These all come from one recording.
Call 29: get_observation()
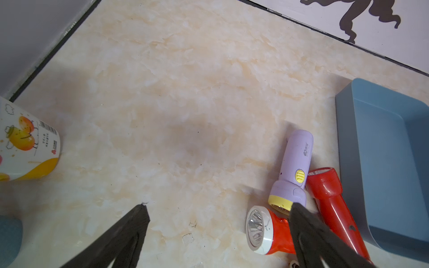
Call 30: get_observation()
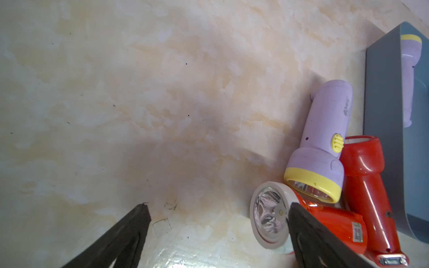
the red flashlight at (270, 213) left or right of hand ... right
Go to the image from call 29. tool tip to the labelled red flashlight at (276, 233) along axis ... 0.038 meters
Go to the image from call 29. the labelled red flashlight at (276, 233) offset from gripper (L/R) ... 0.068 meters right
